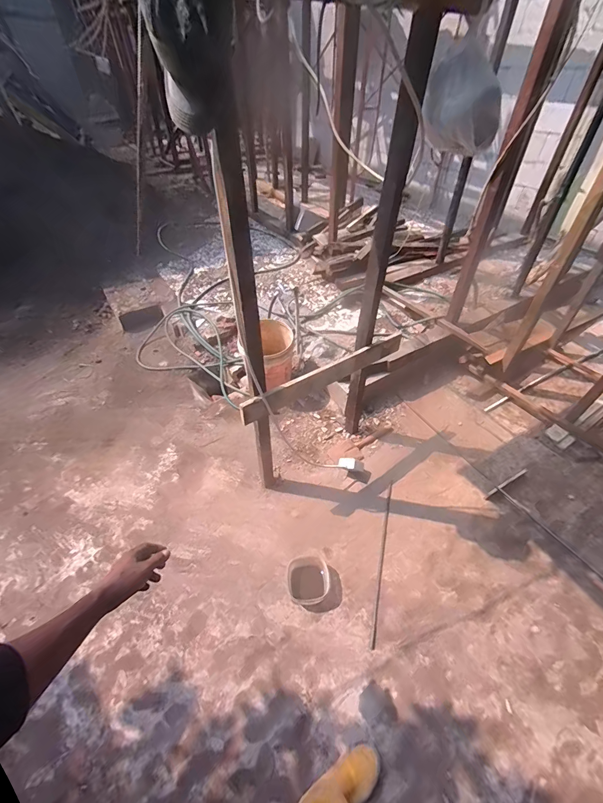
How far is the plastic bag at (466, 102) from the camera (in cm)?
89.6
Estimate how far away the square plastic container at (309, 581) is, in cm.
129.0
